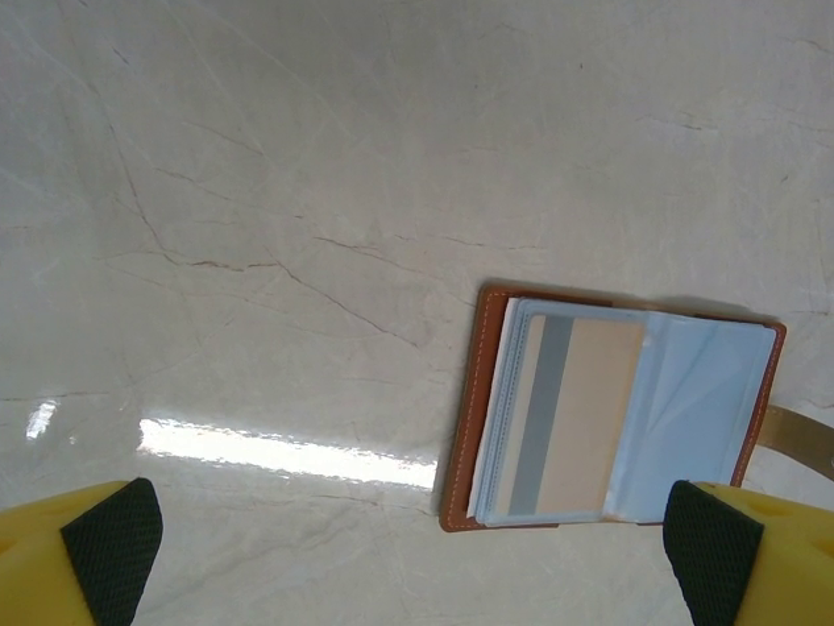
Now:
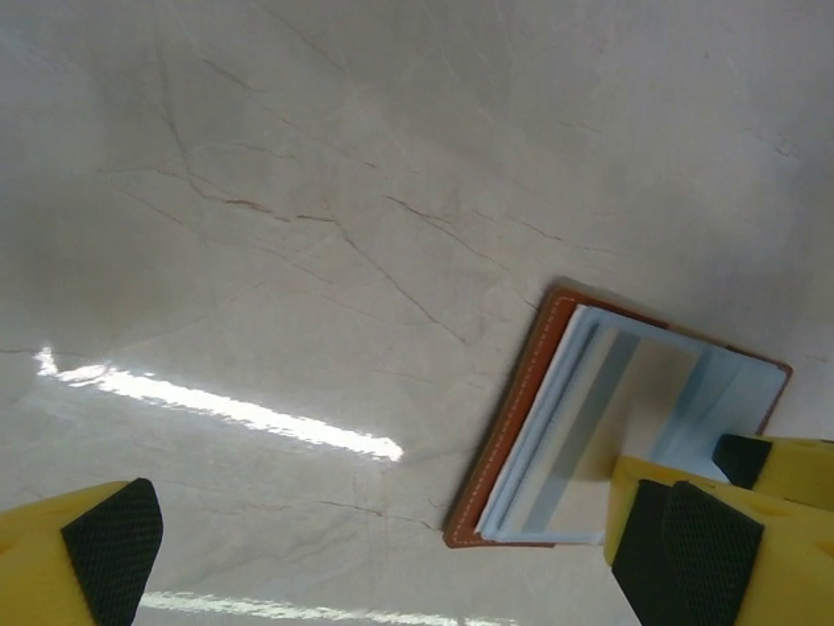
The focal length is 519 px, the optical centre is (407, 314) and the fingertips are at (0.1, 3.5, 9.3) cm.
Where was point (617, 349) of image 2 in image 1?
[558, 333]
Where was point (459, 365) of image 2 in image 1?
[416, 365]
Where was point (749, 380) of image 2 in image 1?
[728, 343]
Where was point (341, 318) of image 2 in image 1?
[302, 339]
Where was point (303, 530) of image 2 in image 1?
[310, 521]
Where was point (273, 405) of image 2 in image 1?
[261, 416]
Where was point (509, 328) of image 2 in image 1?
[454, 327]
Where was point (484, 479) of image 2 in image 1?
[462, 465]
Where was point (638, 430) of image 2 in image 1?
[603, 404]
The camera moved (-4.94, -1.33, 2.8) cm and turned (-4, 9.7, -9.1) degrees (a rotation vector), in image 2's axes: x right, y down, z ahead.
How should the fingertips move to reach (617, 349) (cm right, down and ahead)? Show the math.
Same point in image 1: (558, 333)
Lens distortion: small
With the camera's turn undone = (558, 333) rotated by (4, -9.7, 9.1) degrees = (465, 313)
Parallax in x = 465 - 617 = -152 px
Pixels from centre = 465 - 407 = 58 px
Depth = (focal length * move right - pixels from centre * move ahead) / parallax = (519 * (-4.94) - 58 * 2.8) / (-152) = (-2563.86 - 162.4) / (-152) = -2726.26 / (-152) = 17.9 cm
Right of the camera = (x - centre x) * depth / focal length = (617 - 407) * 17.9 / 519 = 7.2 cm
Down from the camera = (y - centre y) * depth / focal length = (349 - 314) * 17.9 / 519 = 1.2 cm
Offset = (right, down, depth) - fingertips = (7.2, 1.2, 17.9) - (0.1, 3.5, 9.3) = (7.1, -2.3, 8.6) cm
Between the fingers? no
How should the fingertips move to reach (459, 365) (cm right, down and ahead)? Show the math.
Same point in image 1: (416, 365)
Lens distortion: small
With the camera's turn undone = (416, 365) rotated by (4, -9.7, 9.1) degrees = (323, 323)
Parallax in x = 323 - 459 = -136 px
Pixels from centre = 323 - 407 = -84 px
Depth = (focal length * move right - pixels from centre * move ahead) / parallax = (519 * (-4.94) - (-84) * 2.8) / (-136) = (-2563.86 - (-235.2)) / (-136) = -2328.66 / (-136) = 17.1 cm
Right of the camera = (x - centre x) * depth / focal length = (459 - 407) * 17.1 / 519 = 1.7 cm
Down from the camera = (y - centre y) * depth / focal length = (365 - 314) * 17.1 / 519 = 1.7 cm
Offset = (right, down, depth) - fingertips = (1.7, 1.7, 17.1) - (0.1, 3.5, 9.3) = (1.6, -1.8, 7.8) cm
Between the fingers? no
